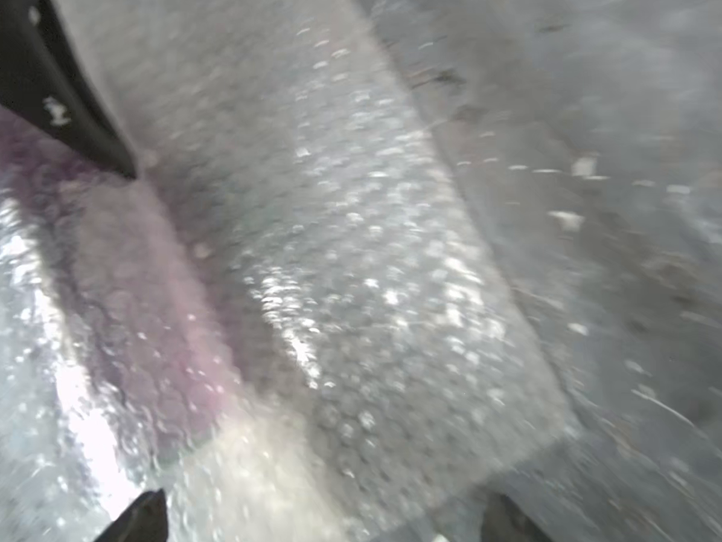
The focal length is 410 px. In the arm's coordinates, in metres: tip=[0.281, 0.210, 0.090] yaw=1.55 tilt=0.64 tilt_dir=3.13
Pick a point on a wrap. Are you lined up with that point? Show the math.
Wrap: at (336, 262)
Spot straight below the gripper: (336, 441)
Error right in the image ≈ -0.001 m
Error up in the image ≈ 0.074 m
Image right, in the arm's axes = (cos(yaw), sin(yaw)) = (cos(1.55), sin(1.55)) = (0.021, 1.000)
Image up, in the arm's axes = (-sin(yaw), cos(yaw)) = (-1.000, 0.021)
Move = error right × image right + error up × image up = -0.001 × (0.021, 1.000) + 0.074 × (-1.000, 0.021) = (-0.074, 0.001) m
Goal = tip + move = (0.281, 0.210) + (-0.074, 0.001) = (0.207, 0.211) m
Distance to move = √((-0.074)² + 0.001²) = 0.074 m
Lined up (within 0.02 m)? 0.074 ≥ 0.02, so no
